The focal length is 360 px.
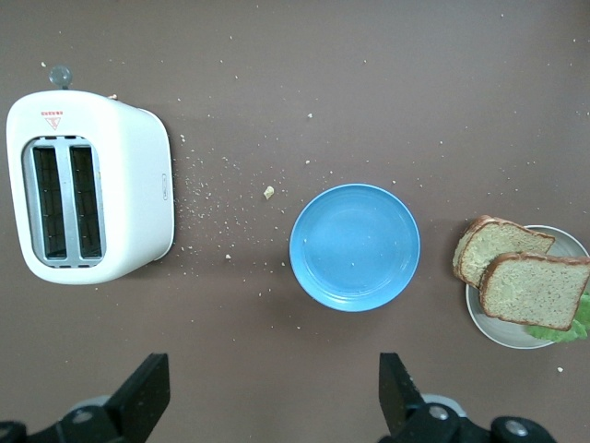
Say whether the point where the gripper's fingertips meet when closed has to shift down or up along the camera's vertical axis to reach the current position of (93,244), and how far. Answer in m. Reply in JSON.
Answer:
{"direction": "up", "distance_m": 0.041}

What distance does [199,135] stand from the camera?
21.34 inches

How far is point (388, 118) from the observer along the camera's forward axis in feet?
1.750

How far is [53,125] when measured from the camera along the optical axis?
38.5 cm

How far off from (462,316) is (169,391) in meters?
0.538

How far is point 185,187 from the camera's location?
21.78 inches

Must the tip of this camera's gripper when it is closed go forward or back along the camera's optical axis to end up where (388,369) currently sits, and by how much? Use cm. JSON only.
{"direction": "back", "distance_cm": 3.1}

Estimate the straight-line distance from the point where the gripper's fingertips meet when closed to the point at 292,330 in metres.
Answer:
0.433

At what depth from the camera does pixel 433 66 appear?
20.55 inches

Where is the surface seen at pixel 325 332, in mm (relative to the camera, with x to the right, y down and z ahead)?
(45, 174, 582)

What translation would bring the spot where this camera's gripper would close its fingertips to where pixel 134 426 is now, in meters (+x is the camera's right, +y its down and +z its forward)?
(-0.044, 0.005, -0.046)

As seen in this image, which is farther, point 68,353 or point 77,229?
point 68,353

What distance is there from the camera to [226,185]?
552mm

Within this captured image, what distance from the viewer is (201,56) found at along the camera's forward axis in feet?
1.726

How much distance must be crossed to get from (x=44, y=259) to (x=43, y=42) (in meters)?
0.346

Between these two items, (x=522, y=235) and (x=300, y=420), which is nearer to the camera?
(x=522, y=235)

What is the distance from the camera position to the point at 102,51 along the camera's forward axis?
20.78 inches

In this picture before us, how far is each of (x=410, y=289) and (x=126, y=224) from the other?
0.422 meters

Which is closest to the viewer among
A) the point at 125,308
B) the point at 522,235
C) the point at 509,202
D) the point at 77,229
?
the point at 77,229

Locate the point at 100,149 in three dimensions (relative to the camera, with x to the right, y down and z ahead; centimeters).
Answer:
(-21.6, -8.4, 38.9)

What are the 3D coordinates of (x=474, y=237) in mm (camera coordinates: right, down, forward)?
(248, 17, 500)

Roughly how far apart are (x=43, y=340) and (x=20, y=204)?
312 mm

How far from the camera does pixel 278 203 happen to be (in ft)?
1.820

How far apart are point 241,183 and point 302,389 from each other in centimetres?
35.5

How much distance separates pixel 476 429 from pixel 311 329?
493 millimetres

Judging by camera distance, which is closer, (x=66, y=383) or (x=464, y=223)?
(x=464, y=223)

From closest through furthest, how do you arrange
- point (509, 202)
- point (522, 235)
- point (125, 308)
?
1. point (522, 235)
2. point (509, 202)
3. point (125, 308)
